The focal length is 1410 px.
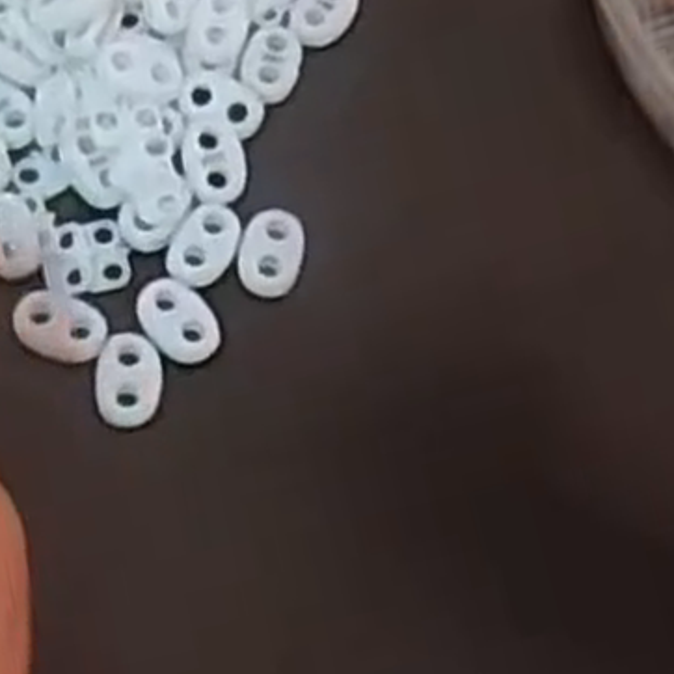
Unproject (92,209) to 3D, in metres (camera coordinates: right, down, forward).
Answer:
(-0.061, -0.032, 0.347)

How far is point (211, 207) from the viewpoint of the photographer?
351 mm

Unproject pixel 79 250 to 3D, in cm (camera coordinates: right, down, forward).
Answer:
(-6.3, -2.1, 34.2)

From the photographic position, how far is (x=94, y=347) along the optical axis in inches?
12.95

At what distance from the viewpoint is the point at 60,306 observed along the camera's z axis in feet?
1.094

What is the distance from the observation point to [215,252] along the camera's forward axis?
0.346 metres

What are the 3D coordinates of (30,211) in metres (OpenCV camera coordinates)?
(-0.076, -0.031, 0.342)

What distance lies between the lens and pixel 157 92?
0.355 metres

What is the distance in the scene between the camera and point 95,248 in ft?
1.126

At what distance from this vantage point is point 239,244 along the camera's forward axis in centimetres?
34.8

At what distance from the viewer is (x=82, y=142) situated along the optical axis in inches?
13.68

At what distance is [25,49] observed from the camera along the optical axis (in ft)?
1.158
